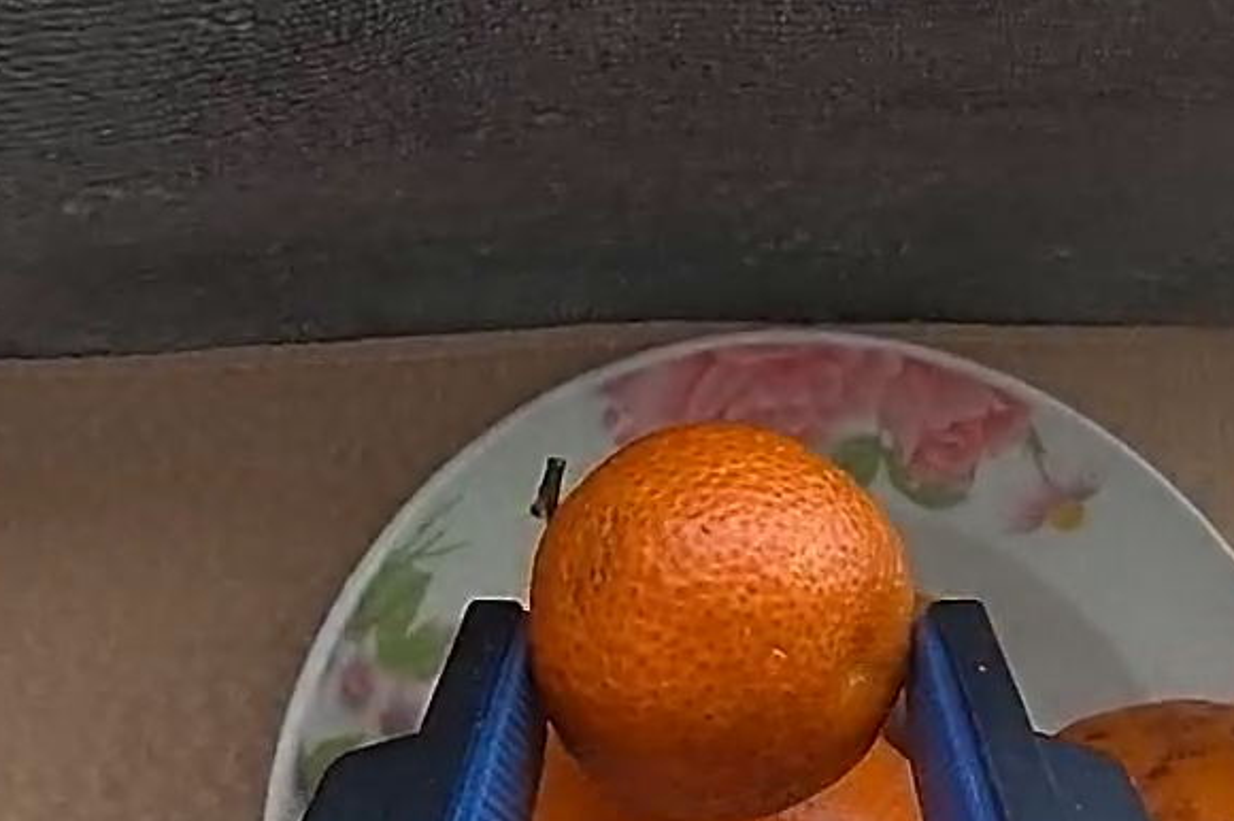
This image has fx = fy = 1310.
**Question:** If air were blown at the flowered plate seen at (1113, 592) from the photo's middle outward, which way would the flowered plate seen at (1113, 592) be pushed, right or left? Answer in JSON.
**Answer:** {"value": "right"}

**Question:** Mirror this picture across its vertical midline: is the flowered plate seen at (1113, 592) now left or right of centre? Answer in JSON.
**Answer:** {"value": "left"}

